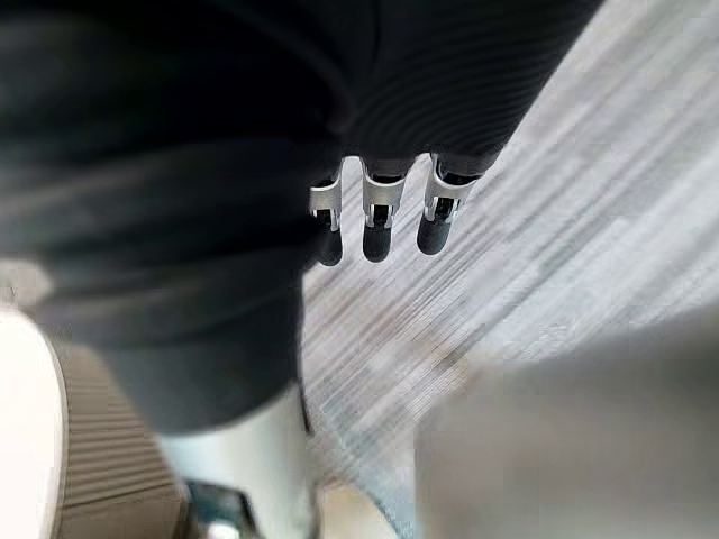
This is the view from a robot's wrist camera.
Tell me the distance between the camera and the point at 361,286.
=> roughly 60.3cm
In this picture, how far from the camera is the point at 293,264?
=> roughly 6.8cm
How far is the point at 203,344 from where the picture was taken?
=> roughly 6.4cm
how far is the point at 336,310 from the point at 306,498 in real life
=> roughly 52.8cm
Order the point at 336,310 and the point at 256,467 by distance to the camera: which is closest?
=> the point at 256,467
